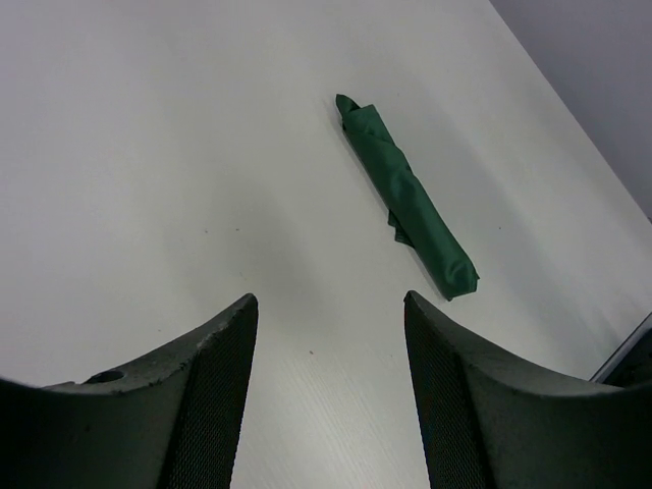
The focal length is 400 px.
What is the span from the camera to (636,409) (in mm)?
39

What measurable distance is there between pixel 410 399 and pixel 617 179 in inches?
19.67

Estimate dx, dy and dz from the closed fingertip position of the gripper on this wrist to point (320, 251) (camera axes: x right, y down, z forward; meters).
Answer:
(-0.010, -0.014, 0.261)

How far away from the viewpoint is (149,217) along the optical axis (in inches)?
14.38

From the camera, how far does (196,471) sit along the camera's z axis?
0.083m

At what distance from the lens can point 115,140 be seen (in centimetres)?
37.8

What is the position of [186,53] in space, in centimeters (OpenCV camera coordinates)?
(-15.8, -21.1, 43.4)

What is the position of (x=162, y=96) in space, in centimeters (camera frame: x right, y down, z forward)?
(-17.4, -15.4, 40.8)

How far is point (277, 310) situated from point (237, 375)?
261mm

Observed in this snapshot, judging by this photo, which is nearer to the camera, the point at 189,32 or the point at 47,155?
the point at 47,155

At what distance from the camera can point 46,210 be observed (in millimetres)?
339

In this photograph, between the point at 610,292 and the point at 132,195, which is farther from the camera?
the point at 610,292

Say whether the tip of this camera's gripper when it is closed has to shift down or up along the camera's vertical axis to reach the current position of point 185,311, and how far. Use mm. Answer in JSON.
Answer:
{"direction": "down", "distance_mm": 39}

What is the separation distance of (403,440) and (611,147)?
601 millimetres

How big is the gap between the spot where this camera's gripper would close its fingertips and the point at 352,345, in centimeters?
25.4

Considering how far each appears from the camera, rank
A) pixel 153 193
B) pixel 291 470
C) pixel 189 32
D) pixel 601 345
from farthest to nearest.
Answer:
pixel 601 345, pixel 189 32, pixel 153 193, pixel 291 470

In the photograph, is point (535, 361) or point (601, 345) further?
point (601, 345)

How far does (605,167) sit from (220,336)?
0.699 meters

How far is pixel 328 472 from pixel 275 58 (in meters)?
0.442

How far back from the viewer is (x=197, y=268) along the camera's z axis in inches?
14.37

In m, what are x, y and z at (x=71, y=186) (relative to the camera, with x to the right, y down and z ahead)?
(-0.231, -0.053, 0.352)

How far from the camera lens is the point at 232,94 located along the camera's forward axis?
436 mm

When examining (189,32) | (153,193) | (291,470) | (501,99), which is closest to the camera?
(291,470)

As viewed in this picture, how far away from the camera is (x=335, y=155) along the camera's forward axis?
1.489ft

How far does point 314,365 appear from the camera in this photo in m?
0.372

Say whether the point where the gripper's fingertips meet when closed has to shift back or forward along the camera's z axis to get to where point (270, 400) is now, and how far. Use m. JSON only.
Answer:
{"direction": "forward", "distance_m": 0.200}

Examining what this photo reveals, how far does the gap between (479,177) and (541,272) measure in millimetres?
143
